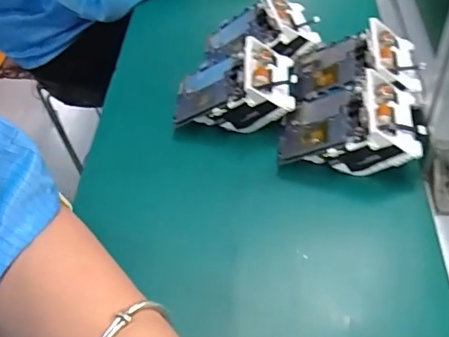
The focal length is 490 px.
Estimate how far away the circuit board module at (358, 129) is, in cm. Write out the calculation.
Endpoints: (278, 143), (421, 143)
Actual size ≈ 12.4 cm
Size in the image = 421 - 278 = 143 px
Distance from the camera = focal length × actual size / size in the image = 490 × 12.4 / 143 = 42.5 cm
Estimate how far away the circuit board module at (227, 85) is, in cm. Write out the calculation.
Endpoints: (175, 102), (295, 102)
Actual size ≈ 11.5 cm
Size in the image = 295 - 175 = 120 px
Distance from the camera = focal length × actual size / size in the image = 490 × 11.5 / 120 = 47.0 cm
